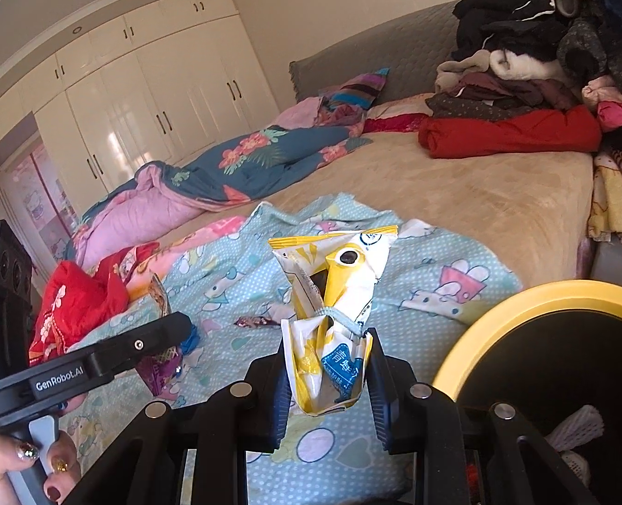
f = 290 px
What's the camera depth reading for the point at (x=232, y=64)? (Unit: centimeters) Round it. 251
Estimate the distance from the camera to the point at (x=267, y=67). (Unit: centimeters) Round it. 262
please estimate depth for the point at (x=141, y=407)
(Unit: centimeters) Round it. 31
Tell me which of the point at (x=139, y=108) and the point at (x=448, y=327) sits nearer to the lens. point at (x=448, y=327)
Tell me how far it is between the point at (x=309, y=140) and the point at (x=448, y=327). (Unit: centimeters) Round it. 93
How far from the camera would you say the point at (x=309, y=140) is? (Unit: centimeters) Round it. 102
